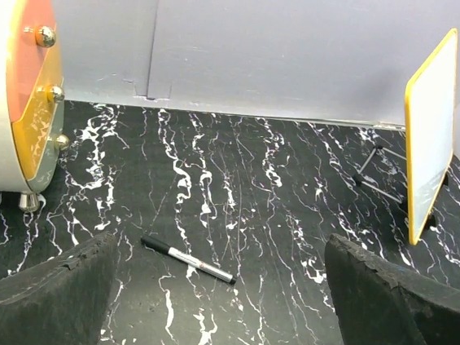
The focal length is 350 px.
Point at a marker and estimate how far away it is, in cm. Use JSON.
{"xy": [149, 241], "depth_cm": 48.3}
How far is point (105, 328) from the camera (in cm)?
39.9
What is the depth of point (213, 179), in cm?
60.1
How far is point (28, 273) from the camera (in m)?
0.10
